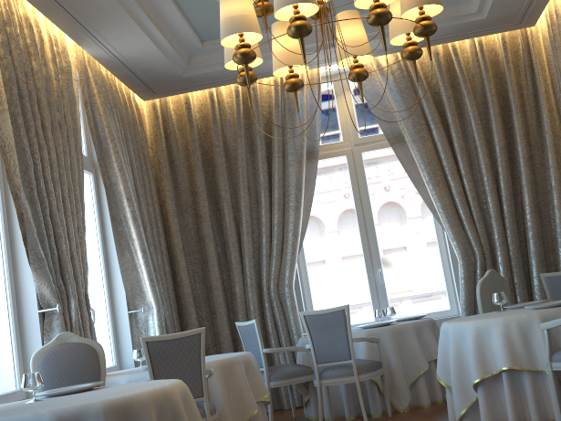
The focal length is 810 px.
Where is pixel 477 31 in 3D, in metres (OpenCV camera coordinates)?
(2.36, -2.14, 9.68)

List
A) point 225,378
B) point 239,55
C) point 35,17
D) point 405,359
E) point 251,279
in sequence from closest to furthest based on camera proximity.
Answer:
1. point 239,55
2. point 225,378
3. point 35,17
4. point 405,359
5. point 251,279

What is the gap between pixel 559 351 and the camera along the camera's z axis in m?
5.91

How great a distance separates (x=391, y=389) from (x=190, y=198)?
375cm

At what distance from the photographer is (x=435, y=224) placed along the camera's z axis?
1016cm

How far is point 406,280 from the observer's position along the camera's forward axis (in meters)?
16.5

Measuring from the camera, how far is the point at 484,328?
250 inches

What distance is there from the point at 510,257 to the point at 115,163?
468 cm

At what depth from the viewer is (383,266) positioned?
16.6 metres

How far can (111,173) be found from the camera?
8.66 metres

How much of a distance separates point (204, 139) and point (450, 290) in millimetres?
3631

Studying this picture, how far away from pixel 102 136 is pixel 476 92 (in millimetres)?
4632

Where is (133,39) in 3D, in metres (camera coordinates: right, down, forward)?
(-1.49, -1.73, 8.13)

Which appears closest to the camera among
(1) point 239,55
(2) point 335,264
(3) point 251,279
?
(1) point 239,55

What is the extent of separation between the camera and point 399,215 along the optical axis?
16.7 metres

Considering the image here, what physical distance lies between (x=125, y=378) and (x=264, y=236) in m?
3.70

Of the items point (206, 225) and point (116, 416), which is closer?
point (116, 416)

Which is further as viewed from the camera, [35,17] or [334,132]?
[334,132]

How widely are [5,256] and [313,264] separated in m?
10.7

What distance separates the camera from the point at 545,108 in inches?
382

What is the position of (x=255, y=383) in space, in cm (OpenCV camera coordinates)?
(-21, 147, 694)

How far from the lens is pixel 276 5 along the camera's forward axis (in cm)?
452

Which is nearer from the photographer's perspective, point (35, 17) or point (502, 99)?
point (35, 17)
